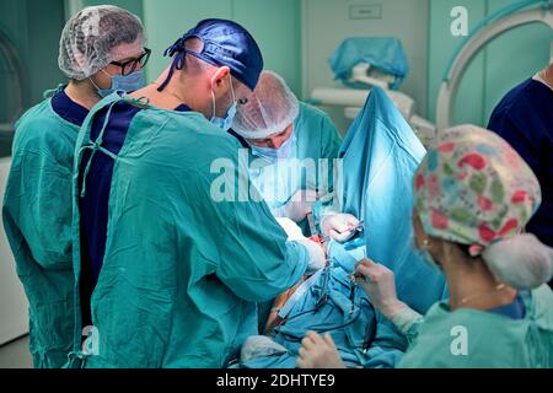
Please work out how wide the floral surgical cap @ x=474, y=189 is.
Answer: about 0.22 meters
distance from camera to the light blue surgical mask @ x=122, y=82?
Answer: about 2.95 meters
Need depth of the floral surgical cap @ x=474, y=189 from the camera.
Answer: about 2.09 meters
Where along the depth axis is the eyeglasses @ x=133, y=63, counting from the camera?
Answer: about 2.98 meters
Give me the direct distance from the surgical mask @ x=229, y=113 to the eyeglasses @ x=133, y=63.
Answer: about 0.37 meters
